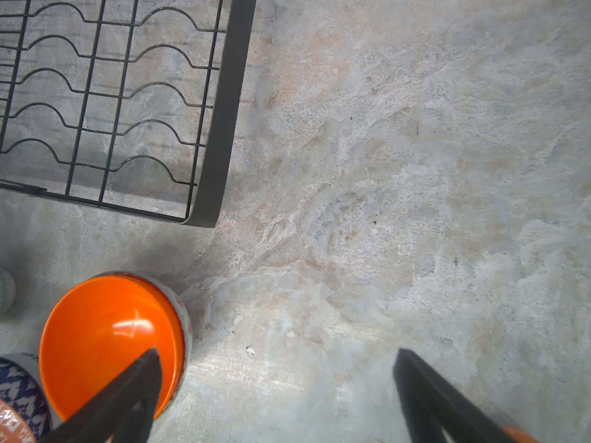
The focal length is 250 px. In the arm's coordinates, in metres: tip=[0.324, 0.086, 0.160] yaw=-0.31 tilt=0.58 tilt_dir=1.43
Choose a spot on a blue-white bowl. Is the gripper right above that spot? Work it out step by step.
Blue-white bowl: at (0, 371)
Going straight down, the gripper lands at: (293, 293)
Offset right in the image: about -0.233 m
Offset up in the image: about -0.052 m
Image right, in the arm's axes = (cos(yaw), sin(yaw)) = (cos(-0.31), sin(-0.31)) = (0.952, -0.305)
Image up, in the arm's axes = (-sin(yaw), cos(yaw)) = (0.305, 0.952)
Move = offset right * image right + offset up * image up = -0.233 * (0.952, -0.305) + (-0.052) * (0.305, 0.952) = (-0.238, 0.022) m
Target = tip + move = (0.324, 0.086) + (-0.238, 0.022) = (0.086, 0.108) m
Length of the move = sqrt((-0.238)^2 + 0.022^2) = 0.239 m
Lined up (within 0.02 m)? 0.239 >= 0.02, so no
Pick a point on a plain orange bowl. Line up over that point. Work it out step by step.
Plain orange bowl: at (108, 333)
Going straight down, the gripper lands at: (293, 293)
Offset right in the image: about -0.164 m
Offset up in the image: about -0.029 m
Image right, in the arm's axes = (cos(yaw), sin(yaw)) = (cos(-0.31), sin(-0.31)) = (0.952, -0.305)
Image up, in the arm's axes = (-sin(yaw), cos(yaw)) = (0.305, 0.952)
Move = offset right * image right + offset up * image up = -0.164 * (0.952, -0.305) + (-0.029) * (0.305, 0.952) = (-0.165, 0.022) m
Target = tip + move = (0.324, 0.086) + (-0.165, 0.022) = (0.159, 0.108) m
Length of the move = sqrt((-0.165)^2 + 0.022^2) = 0.166 m
Lined up to begin with (within 0.02 m)? 0.166 >= 0.02, so no
